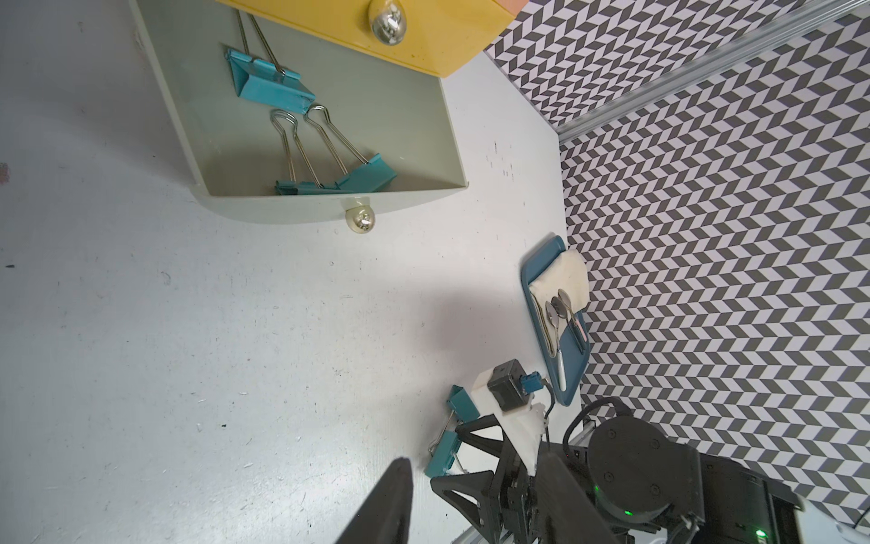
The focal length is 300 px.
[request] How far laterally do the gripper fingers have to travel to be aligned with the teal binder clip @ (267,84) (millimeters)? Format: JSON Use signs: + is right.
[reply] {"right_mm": -147}
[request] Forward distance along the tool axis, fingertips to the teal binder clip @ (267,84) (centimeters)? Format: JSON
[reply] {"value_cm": 21.1}
